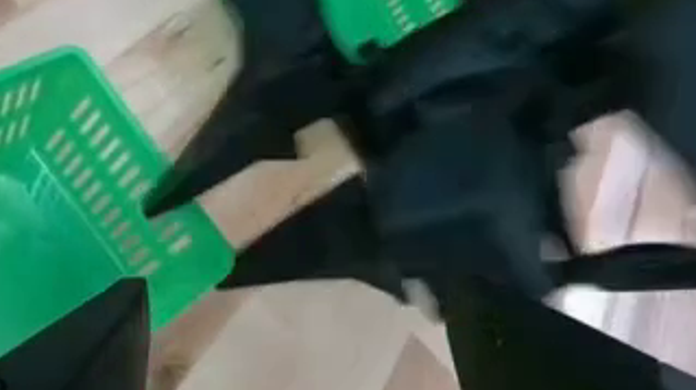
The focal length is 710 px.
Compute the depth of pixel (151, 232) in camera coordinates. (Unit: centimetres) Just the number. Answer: 29.1
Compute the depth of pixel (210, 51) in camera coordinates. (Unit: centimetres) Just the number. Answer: 39.6
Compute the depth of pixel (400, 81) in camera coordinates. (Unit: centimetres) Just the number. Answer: 23.2
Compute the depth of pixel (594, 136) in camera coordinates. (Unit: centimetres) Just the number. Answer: 62.6
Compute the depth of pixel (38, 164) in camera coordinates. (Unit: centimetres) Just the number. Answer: 29.8
